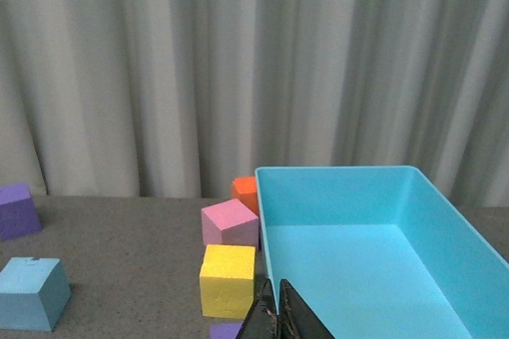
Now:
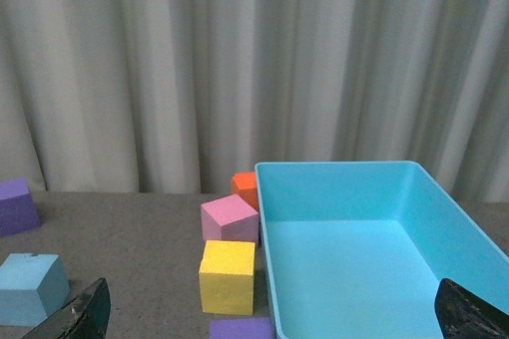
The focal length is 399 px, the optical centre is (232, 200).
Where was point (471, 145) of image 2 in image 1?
[470, 149]
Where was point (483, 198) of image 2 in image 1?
[482, 203]
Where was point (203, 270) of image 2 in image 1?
[203, 274]
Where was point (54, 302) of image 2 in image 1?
[55, 306]
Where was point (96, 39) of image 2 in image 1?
[97, 44]
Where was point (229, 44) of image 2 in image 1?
[229, 49]
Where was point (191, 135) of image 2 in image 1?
[191, 139]
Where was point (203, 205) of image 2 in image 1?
[203, 210]
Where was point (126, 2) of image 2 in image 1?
[127, 8]
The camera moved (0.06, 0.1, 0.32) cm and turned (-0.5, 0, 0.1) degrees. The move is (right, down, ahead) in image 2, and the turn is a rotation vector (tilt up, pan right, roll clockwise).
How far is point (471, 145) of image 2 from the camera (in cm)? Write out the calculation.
Same point in image 1: (470, 149)
Lens distortion: small
Corrected for the turn = (470, 149) rotated by (0.5, 0, -0.1) degrees = (470, 145)
Shift in x = 470 - 471 = -1 px, too small to triangulate
Depth ≈ 67.6 cm
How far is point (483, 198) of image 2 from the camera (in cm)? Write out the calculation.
Same point in image 1: (482, 203)
Lens distortion: small
Corrected for the turn = (482, 203) rotated by (0.5, 0, -0.1) degrees = (482, 199)
Shift in x = 482 - 483 = -1 px, too small to triangulate
Depth ≈ 71.4 cm
